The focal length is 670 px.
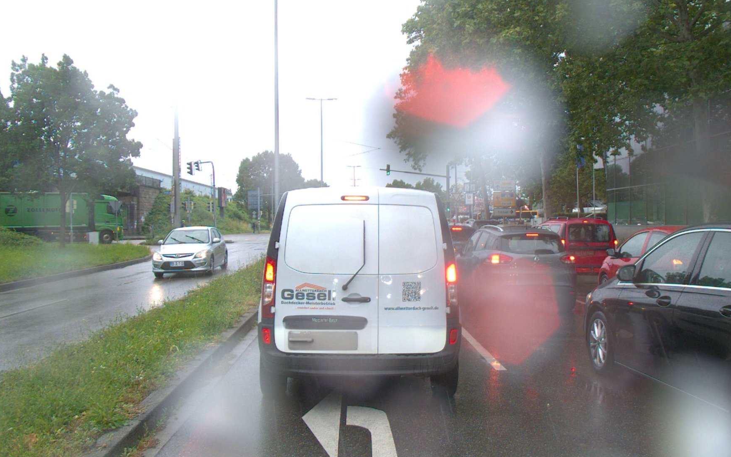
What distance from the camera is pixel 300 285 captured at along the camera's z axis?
5.48 metres

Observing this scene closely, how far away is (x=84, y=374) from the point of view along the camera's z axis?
5.75 meters

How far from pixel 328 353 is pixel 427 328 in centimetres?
82

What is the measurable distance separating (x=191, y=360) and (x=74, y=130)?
2658cm

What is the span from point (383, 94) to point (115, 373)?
122 inches

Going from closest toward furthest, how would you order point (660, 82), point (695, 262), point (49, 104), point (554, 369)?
point (695, 262) < point (554, 369) < point (660, 82) < point (49, 104)

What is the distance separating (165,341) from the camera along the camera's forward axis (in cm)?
729

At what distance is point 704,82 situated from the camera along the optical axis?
60.2 feet

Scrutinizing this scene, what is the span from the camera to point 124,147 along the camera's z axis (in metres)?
33.5

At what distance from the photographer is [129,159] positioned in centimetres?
3091

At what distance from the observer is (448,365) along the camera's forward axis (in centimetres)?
552

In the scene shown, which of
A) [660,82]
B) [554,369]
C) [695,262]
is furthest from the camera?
[660,82]

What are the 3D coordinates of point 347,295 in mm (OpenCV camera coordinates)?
(-140, 518, 5458)

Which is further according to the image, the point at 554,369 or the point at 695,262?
the point at 554,369

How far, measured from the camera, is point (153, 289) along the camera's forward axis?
1664 centimetres

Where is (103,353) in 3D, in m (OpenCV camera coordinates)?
(-2.57, 1.17, 6.66)

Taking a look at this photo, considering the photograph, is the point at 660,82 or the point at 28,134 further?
the point at 28,134

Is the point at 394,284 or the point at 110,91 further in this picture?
the point at 110,91

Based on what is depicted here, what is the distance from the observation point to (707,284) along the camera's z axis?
5.21 meters

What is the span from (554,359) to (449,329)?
6.46 meters

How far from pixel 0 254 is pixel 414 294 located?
25.2 m

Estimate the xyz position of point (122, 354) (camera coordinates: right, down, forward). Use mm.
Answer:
(-2321, 1147, 6483)

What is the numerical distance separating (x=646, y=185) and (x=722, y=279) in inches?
1613
